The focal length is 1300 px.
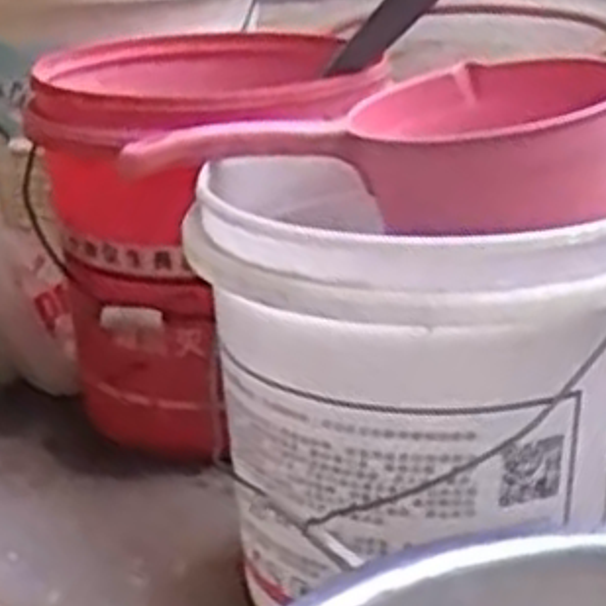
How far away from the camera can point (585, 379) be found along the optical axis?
0.618 metres

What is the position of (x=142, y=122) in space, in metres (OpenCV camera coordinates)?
(-0.097, -0.109, 0.787)

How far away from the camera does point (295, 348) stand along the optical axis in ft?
2.011

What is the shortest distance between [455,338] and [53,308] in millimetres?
497

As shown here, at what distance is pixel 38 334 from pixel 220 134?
0.357 meters

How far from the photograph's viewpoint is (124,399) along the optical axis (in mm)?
909

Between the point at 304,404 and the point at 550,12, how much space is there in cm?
222.1

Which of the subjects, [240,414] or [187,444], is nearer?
[240,414]

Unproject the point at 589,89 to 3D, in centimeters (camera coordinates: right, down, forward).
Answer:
(15.6, -11.6, 70.1)

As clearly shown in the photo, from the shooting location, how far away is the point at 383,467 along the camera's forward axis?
625 millimetres

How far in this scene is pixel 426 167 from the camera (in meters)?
0.668

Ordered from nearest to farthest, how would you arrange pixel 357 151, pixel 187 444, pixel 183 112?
pixel 357 151 < pixel 183 112 < pixel 187 444

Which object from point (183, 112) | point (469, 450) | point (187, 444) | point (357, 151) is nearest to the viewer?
point (469, 450)

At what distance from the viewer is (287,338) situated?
61.4 cm

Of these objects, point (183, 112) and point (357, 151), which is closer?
point (357, 151)

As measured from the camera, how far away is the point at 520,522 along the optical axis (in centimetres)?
63.6

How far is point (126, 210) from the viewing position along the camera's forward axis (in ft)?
2.665

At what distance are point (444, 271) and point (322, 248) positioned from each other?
0.185 feet

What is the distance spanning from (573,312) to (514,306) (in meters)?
0.030

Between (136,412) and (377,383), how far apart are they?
1.114 feet

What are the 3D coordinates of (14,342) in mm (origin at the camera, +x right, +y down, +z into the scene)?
(-223, 30, 1014)

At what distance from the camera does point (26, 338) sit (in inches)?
39.78

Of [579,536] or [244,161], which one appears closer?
[579,536]
